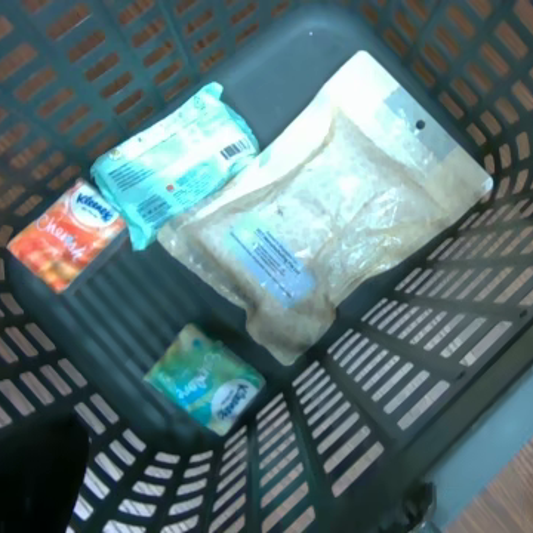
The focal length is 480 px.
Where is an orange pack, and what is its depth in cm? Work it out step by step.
Pixel: (71, 231)
Edges: (33, 270), (103, 200)
Apparent size = √((103 - 33)² + (270 - 200)²) = 99 px
Physical size ≈ 7.1 cm
Depth = focal length · physical size / apparent size = 480 · 7.1 / 99 = 34.4 cm
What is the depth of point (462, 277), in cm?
29.1
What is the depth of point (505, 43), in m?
0.308
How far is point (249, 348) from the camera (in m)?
0.383
